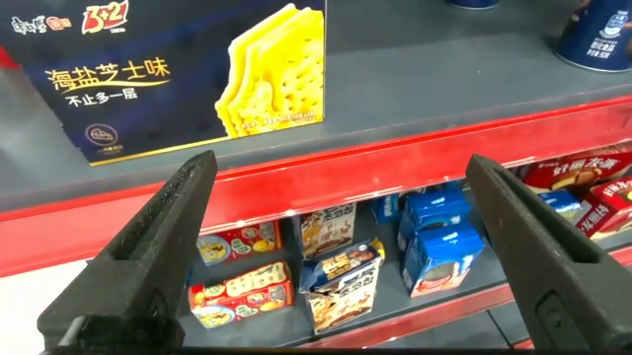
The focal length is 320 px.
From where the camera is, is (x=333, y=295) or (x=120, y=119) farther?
(x=333, y=295)

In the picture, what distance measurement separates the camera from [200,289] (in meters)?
0.490

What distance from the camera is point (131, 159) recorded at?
0.206m

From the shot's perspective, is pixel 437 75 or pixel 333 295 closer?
pixel 437 75

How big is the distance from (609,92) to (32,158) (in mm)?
411

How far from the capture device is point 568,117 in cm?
24.5

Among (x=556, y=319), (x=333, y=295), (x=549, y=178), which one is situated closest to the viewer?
(x=556, y=319)

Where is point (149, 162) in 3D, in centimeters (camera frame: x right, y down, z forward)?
(-10.6, -1.2, 20.4)

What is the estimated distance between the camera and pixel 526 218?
9.5cm

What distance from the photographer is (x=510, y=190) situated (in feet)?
0.348

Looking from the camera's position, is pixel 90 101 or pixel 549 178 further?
pixel 549 178

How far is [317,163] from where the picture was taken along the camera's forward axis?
21.1 cm

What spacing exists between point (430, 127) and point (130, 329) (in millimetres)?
212

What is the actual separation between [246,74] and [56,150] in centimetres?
13.7

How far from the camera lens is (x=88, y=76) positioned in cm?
16.5

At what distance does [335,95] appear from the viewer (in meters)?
0.256

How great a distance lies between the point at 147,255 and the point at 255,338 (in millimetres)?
505

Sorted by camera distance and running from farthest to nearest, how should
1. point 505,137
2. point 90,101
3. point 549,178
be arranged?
point 549,178, point 505,137, point 90,101

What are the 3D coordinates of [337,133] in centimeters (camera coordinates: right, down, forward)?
(1.1, -3.2, 22.1)

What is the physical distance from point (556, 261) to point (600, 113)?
239mm

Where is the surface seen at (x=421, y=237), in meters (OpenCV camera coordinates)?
(0.154, 0.086, 0.504)

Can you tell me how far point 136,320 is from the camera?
6.9 cm

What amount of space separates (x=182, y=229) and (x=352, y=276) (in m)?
0.369
